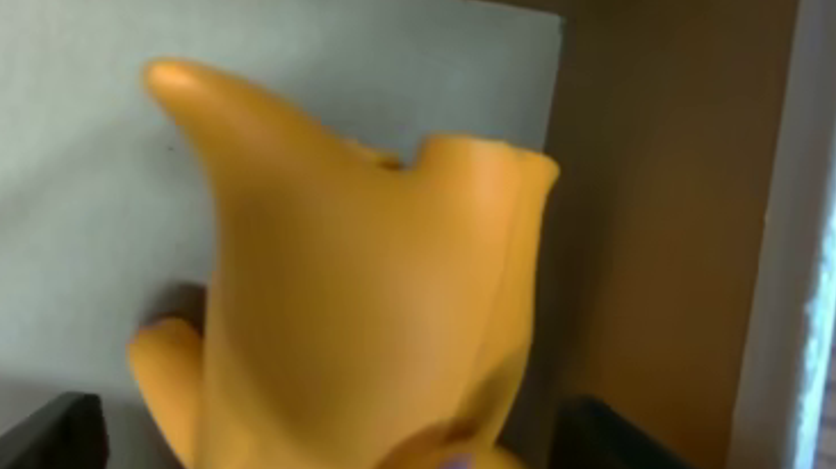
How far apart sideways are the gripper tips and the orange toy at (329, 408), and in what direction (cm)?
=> Right: 0.2 centimetres
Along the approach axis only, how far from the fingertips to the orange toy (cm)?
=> About 1.3 centimetres
